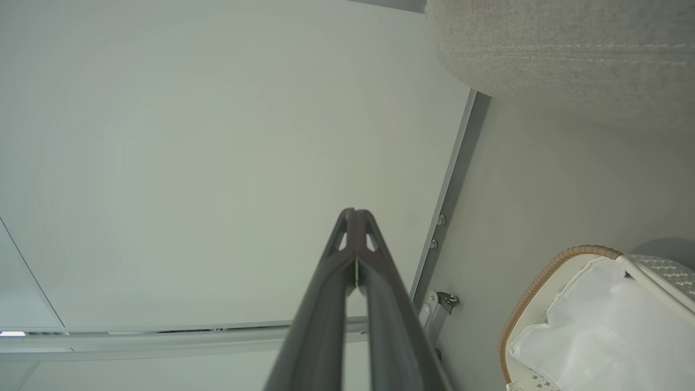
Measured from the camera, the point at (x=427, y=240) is 870 mm away.
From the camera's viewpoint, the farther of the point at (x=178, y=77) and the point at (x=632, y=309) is the point at (x=178, y=77).
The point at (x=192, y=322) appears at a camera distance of 895 mm.
